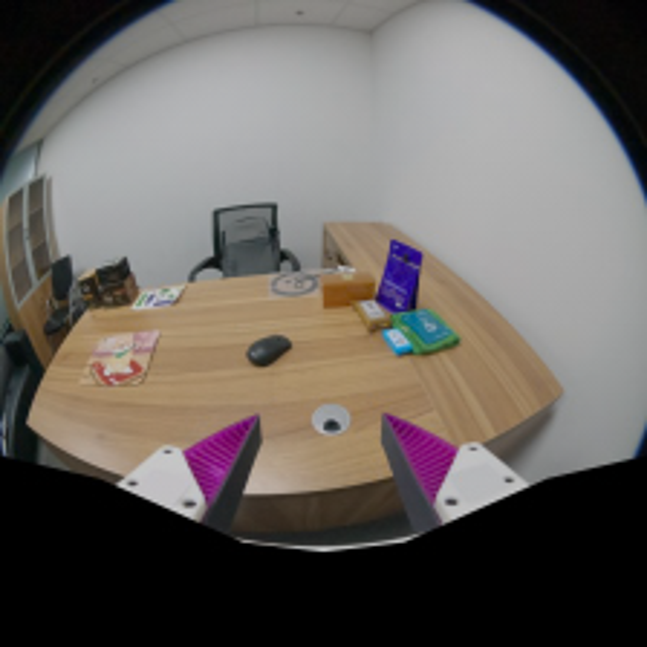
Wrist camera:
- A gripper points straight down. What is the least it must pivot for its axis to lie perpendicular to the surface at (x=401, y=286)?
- 79°.
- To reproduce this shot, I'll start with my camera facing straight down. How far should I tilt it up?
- 53°.
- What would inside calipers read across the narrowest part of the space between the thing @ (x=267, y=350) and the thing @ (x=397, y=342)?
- 22.9cm.
